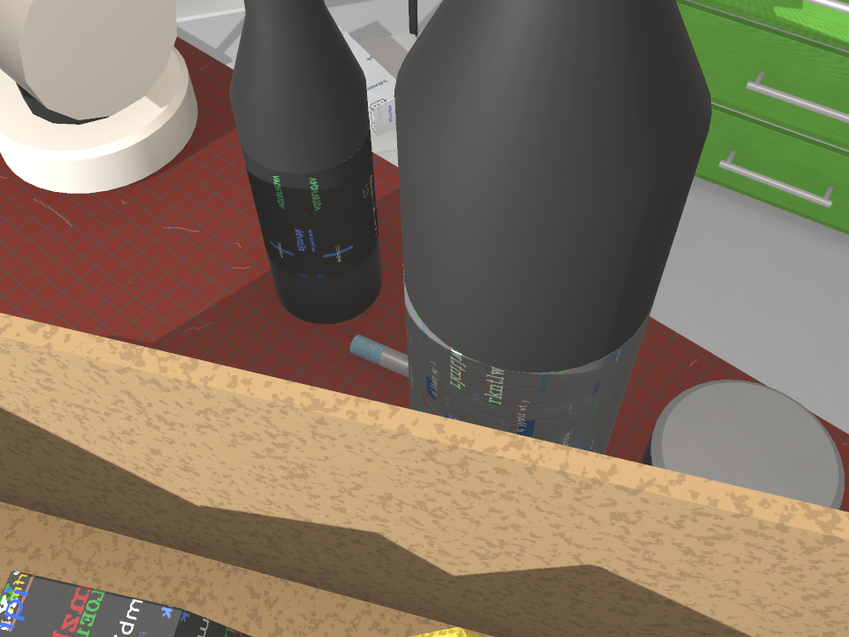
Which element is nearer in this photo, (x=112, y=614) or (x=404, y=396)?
(x=112, y=614)

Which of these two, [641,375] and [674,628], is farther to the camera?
[641,375]

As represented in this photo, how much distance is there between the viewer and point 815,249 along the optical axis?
54.02 inches

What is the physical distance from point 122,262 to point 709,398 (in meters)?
0.33

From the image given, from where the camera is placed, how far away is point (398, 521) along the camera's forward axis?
31.8 cm

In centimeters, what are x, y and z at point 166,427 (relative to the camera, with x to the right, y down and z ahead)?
(-8.7, 3.7, 30.8)

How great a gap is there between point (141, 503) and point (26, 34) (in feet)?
0.80

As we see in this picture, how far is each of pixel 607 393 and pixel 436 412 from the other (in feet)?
0.21

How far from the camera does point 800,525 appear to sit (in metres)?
0.25

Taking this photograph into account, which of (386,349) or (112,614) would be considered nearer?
(112,614)

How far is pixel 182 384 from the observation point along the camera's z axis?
0.28m

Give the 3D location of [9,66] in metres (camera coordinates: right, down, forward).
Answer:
(-0.216, -0.131, 0.475)

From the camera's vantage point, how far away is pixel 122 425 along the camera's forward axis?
0.32 meters

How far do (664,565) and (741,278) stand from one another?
1132mm

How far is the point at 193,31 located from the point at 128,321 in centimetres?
133.9

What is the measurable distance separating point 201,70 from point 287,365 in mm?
251

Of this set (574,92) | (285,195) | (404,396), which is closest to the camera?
(574,92)

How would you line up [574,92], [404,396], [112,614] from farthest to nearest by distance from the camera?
[404,396] > [112,614] > [574,92]

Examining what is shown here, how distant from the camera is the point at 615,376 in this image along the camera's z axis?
316 mm

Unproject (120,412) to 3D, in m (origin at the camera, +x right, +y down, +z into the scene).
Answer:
(-0.103, 0.032, 0.308)

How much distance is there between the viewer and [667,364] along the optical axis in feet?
1.56

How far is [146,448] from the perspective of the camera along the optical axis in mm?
327

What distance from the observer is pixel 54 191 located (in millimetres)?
549
